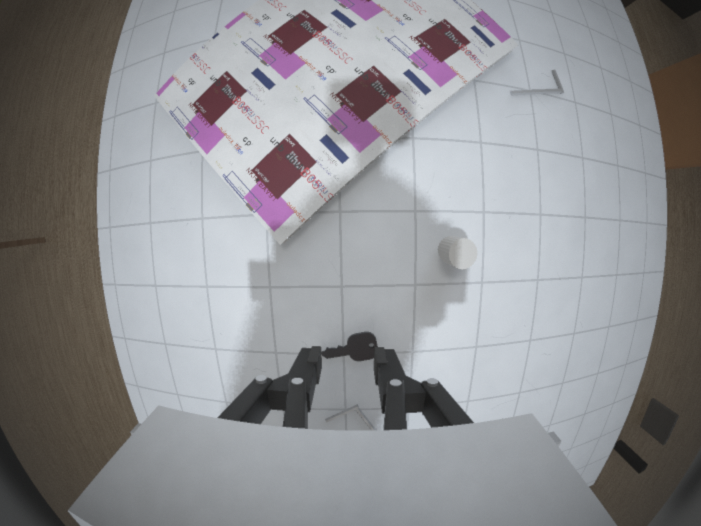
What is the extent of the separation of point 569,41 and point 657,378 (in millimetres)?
2263

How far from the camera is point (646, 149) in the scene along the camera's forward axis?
0.185m

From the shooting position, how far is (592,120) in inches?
7.26

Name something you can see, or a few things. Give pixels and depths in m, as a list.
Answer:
- book [324, 89]: 0.177 m
- hex key [350, 410]: 0.219 m
- cap [457, 252]: 0.178 m

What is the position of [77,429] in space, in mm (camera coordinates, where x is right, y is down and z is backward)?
(-1899, 1163, -1215)

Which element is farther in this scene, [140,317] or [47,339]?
[47,339]

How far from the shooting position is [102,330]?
42.87 inches

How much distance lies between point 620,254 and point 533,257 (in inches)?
4.45

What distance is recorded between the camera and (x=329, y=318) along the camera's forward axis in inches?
8.33

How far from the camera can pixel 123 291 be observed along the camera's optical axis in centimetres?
21.2

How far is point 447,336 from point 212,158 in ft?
0.704

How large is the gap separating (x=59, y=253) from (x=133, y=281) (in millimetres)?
1582

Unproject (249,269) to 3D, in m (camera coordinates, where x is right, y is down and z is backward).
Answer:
(-0.073, 0.005, -0.207)

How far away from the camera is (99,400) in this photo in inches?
45.55

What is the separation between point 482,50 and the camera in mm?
170

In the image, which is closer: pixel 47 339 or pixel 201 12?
pixel 201 12

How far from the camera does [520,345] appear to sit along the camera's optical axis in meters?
0.213
